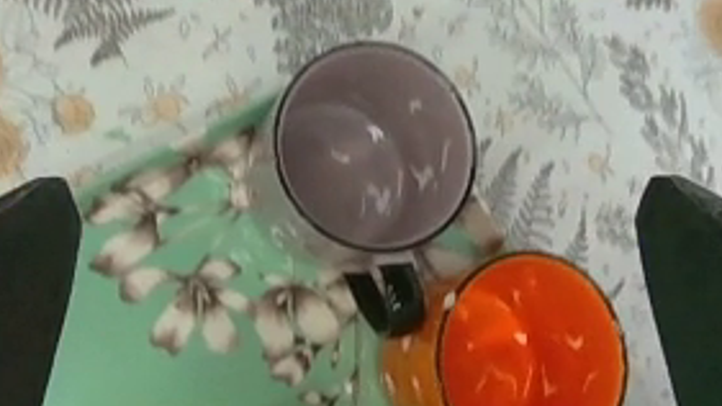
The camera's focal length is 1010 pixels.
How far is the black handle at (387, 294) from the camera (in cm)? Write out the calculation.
Physical span ≈ 2.9 cm
Edge pixels: (380, 266), (397, 334)
Span in the image = √((397 - 380)² + (334 - 266)²) = 70 px
Depth = focal length × physical span / span in the image = 1010 × 2.9 / 70 = 41.8 cm
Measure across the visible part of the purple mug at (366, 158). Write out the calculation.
Physical span ≈ 9.4 cm
Edge pixels: (328, 258), (407, 52)
Span in the image = √((407 - 328)² + (258 - 52)²) = 221 px
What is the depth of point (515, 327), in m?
0.49
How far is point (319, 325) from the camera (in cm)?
47.7
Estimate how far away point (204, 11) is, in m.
0.51
